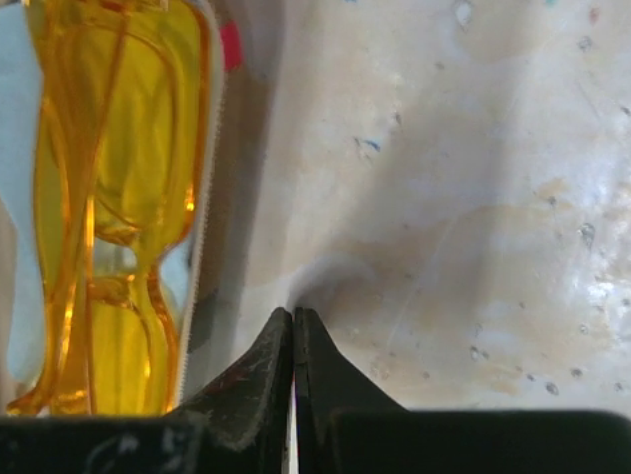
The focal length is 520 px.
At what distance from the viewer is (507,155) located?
11.9 cm

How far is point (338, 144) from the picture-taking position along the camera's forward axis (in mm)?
131

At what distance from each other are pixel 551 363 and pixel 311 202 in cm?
7.4

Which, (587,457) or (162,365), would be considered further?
(162,365)

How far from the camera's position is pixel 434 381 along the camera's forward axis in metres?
0.144

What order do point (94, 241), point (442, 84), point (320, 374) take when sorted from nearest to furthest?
point (320, 374) < point (442, 84) < point (94, 241)

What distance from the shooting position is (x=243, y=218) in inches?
5.78

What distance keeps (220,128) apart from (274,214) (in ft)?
0.088

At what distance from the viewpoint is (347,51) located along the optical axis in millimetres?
123

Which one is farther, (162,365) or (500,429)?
(162,365)

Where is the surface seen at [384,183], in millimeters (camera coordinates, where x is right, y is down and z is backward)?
(17, -13, -130)

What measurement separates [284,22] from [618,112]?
7.6cm

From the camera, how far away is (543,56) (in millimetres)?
110

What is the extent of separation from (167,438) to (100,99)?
0.395ft

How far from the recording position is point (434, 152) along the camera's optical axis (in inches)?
4.87

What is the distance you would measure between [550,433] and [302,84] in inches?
4.29

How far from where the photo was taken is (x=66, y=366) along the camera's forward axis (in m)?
0.154

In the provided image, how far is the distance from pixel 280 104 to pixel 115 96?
42 millimetres

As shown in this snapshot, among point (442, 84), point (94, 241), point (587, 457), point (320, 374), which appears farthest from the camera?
point (94, 241)

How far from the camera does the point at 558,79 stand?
11.0 cm

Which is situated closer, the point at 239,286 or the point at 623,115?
the point at 623,115

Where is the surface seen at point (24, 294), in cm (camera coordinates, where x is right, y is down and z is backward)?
(-9.0, 1.8, -16.0)

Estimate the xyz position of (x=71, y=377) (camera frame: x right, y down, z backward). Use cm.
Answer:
(-7.3, 4.2, -15.5)
